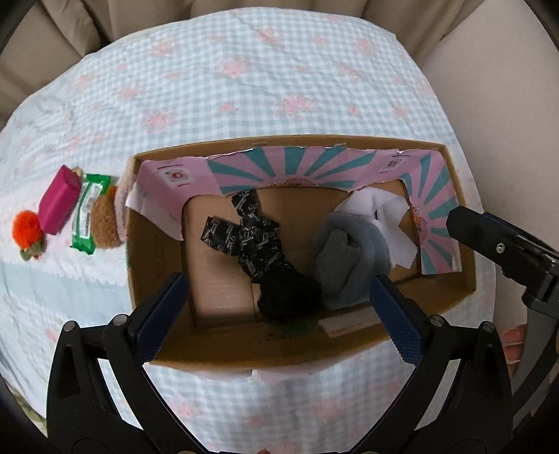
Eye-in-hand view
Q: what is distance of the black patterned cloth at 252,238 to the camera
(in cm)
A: 21 centimeters.
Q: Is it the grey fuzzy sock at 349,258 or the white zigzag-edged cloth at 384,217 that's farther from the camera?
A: The white zigzag-edged cloth.
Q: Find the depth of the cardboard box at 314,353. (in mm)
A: 123 millimeters.
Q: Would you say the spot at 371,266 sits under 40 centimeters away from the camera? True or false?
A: True.
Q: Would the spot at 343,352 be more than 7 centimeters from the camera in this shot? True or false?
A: True.
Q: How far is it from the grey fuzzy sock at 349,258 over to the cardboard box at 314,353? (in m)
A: 0.09 meters.
